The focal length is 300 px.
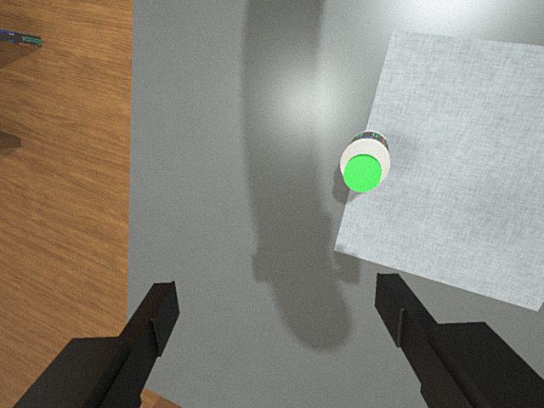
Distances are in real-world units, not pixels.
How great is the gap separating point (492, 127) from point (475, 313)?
0.24 m

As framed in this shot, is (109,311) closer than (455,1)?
No

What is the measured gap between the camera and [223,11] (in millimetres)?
376

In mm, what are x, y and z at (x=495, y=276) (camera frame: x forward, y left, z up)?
(369, -275, -89)

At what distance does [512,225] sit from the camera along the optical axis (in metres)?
0.34

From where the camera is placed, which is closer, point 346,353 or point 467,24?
point 467,24

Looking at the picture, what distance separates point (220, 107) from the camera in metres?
0.42

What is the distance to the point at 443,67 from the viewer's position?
0.32 m

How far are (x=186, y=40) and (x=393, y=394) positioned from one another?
0.61 m

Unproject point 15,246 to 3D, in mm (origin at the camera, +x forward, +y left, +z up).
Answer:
(2136, 1826, -300)

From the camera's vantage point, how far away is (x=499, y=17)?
29.3 cm

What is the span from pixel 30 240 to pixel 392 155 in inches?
98.21

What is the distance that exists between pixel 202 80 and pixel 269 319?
0.39 metres

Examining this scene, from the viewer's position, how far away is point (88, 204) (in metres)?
1.76

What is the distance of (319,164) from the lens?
397 mm

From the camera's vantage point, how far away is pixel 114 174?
1.62m
